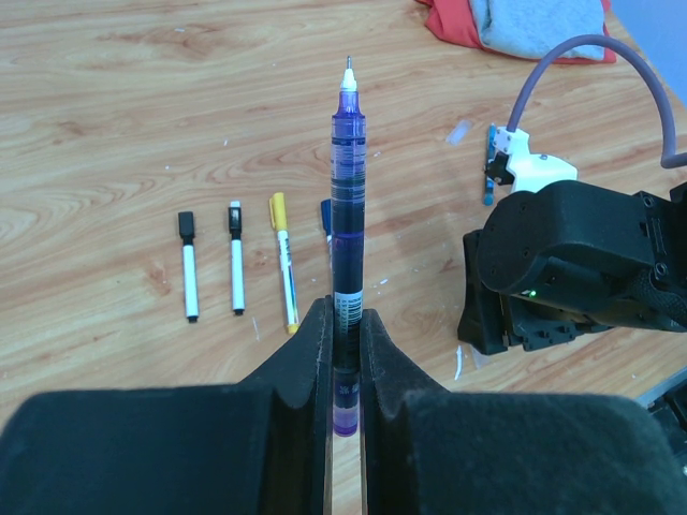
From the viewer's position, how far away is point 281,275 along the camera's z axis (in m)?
0.399

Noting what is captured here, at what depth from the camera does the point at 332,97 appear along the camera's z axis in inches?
19.35

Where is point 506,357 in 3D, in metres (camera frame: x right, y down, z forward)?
(0.156, 0.097, 0.419)

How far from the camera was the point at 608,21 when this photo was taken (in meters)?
0.679

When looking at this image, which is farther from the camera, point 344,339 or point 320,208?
point 320,208

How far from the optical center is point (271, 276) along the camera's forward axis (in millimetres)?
397

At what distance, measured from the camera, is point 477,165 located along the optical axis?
19.74 inches

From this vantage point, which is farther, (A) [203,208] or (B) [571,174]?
(A) [203,208]

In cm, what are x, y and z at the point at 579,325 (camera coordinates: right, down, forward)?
(17.9, 5.0, 32.5)

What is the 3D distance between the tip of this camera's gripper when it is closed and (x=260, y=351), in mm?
242

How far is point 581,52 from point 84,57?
0.632m

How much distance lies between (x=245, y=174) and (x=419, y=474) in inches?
16.87

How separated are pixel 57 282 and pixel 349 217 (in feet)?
1.132

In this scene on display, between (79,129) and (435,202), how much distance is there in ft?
1.220

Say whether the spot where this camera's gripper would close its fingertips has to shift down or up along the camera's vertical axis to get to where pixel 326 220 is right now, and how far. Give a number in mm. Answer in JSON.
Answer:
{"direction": "up", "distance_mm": 60}

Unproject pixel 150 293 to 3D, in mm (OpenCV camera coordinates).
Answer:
(-175, 28, 367)

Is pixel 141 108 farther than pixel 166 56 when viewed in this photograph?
No

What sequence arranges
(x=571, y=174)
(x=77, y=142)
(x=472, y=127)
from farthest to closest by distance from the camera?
(x=472, y=127), (x=77, y=142), (x=571, y=174)

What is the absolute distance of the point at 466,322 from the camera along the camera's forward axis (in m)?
0.389

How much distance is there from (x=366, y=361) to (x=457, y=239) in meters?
0.383

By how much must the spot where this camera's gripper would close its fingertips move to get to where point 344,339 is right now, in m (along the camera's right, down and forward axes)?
(-0.001, 0.002, -0.042)

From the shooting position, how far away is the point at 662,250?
0.662 feet

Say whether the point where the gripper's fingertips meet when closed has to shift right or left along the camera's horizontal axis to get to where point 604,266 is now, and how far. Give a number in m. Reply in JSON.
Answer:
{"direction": "right", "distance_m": 0.124}

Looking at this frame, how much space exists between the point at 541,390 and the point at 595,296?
23.4 centimetres

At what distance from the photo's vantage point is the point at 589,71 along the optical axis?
2.025ft

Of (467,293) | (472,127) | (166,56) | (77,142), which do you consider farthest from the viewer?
(472,127)

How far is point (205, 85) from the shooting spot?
459mm
